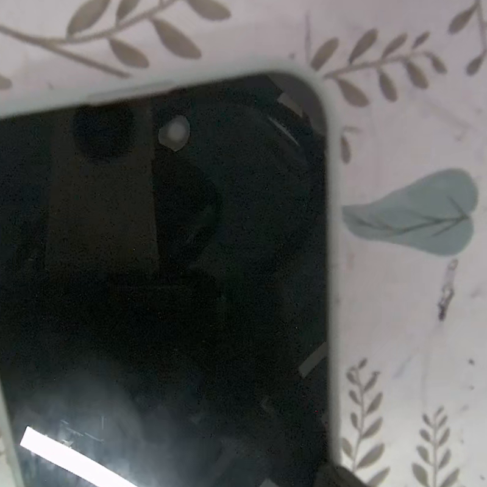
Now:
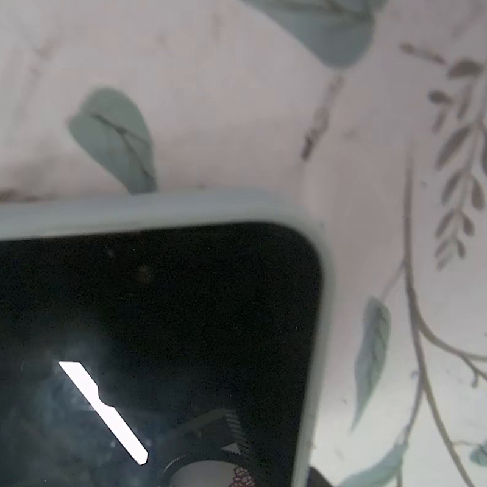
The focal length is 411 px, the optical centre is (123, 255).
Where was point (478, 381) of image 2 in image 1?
out of view
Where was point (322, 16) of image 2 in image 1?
[428, 228]
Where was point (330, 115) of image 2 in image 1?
[454, 285]
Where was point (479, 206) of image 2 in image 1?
out of view
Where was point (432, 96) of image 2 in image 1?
out of view
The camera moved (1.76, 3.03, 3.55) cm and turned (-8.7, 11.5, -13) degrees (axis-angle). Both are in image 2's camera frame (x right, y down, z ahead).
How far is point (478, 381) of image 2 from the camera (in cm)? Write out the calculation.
Same point in image 1: out of view, so can't triangulate
Depth ~ 11.4 cm
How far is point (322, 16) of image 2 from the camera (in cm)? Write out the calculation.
Same point in image 1: (428, 228)
Lens distortion: small, but non-square pixels can throw off triangulation
Depth ~ 6.8 cm
